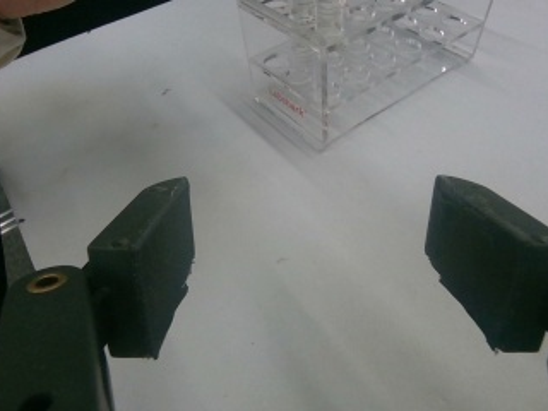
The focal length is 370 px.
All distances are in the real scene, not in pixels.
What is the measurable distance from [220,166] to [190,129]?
4.7 centimetres

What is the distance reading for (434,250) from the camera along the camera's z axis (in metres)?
0.10

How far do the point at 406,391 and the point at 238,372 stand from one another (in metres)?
0.07

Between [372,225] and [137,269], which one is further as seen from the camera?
[372,225]

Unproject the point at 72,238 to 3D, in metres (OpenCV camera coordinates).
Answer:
(-0.117, 0.019, 0.219)

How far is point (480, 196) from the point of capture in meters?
0.09

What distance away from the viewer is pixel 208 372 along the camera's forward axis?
0.16 metres

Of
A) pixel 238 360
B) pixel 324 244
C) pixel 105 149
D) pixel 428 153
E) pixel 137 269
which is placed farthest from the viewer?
pixel 105 149

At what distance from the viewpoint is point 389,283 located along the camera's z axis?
18.0 cm

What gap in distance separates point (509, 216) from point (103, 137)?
0.875 ft

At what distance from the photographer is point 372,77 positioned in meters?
0.23

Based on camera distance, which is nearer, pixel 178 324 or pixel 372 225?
pixel 178 324

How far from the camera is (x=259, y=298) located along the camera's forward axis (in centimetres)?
18.3

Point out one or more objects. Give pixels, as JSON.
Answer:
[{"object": "clear rack", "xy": [367, 69]}]

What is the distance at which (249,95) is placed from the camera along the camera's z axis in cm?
28.7

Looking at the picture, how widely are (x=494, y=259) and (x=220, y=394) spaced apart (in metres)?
0.13

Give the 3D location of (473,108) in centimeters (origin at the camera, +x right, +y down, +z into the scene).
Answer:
(13.7, -6.6, 25.0)

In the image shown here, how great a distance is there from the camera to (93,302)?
2.65 inches
